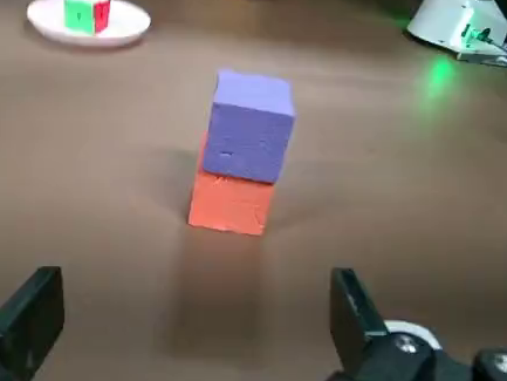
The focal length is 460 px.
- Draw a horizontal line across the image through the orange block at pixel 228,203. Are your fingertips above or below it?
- below
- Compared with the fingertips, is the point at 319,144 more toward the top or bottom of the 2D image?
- top
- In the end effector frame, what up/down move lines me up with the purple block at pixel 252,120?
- 3.4 centimetres up
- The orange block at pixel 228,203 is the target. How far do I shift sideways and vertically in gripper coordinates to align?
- 0.8 centimetres right; 3.8 centimetres down
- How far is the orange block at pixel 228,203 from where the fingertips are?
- 21.4 centimetres
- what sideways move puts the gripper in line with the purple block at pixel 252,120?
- 2.5 centimetres right
